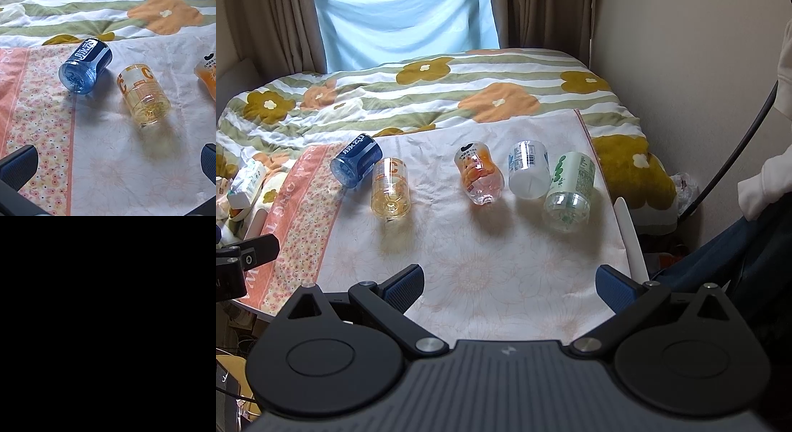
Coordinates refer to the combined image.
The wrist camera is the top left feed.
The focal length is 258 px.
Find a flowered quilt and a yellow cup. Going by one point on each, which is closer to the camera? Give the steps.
Flowered quilt: pixel (62, 11), depth ~ 98.2 cm
Yellow cup: pixel (144, 95), depth ~ 36.7 cm
Depths: 36.7 < 98.2
Closer to the camera: yellow cup
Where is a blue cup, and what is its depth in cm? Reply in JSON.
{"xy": [86, 66], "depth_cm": 40.6}
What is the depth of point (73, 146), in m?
0.370
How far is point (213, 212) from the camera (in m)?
0.063
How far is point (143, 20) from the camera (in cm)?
92.0
